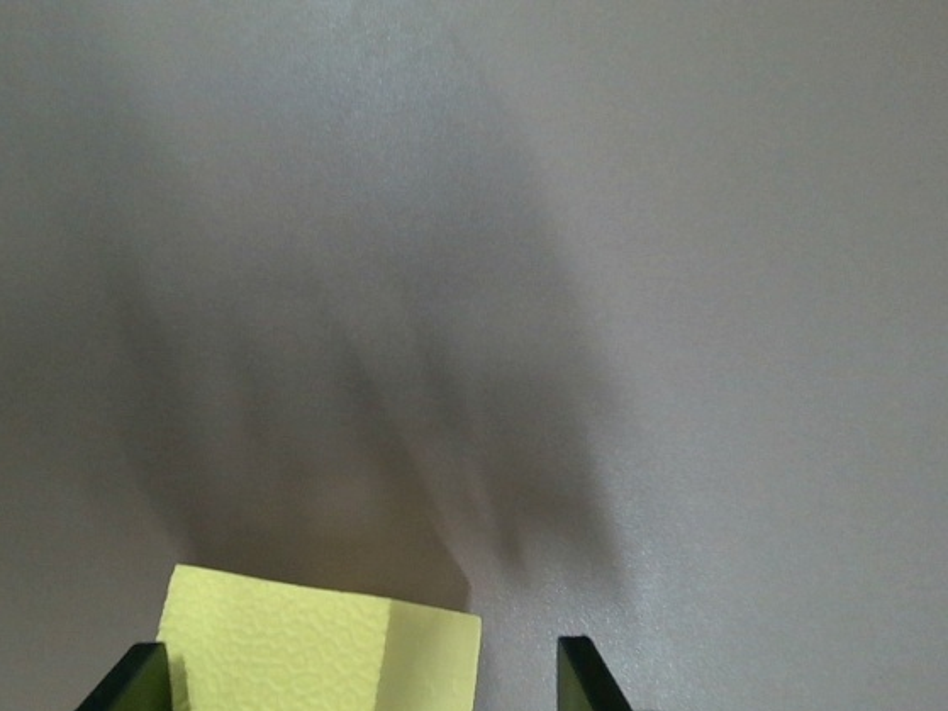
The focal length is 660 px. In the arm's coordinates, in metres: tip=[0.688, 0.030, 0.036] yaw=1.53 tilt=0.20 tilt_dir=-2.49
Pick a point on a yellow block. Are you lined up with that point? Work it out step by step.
Yellow block: at (314, 706)
Spot straight below the gripper: (366, 648)
Gap right in the picture ≈ -0.007 m
Gap up in the picture ≈ -0.006 m
Picture right, in the arm's axes = (cos(yaw), sin(yaw)) = (cos(1.53), sin(1.53)) = (0.041, 0.999)
Picture up, in the arm's axes = (-sin(yaw), cos(yaw)) = (-0.999, 0.041)
Move = gap right × picture right + gap up × picture up = -0.007 × (0.041, 0.999) + (-0.006) × (-0.999, 0.041) = (0.006, -0.007) m
Goal = tip + move = (0.688, 0.030) + (0.006, -0.007) = (0.694, 0.023) m
Distance to move = √(0.006² + (-0.007)²) = 0.009 m
Lined up (within 0.02 m)? 0.009 < 0.02, so yes
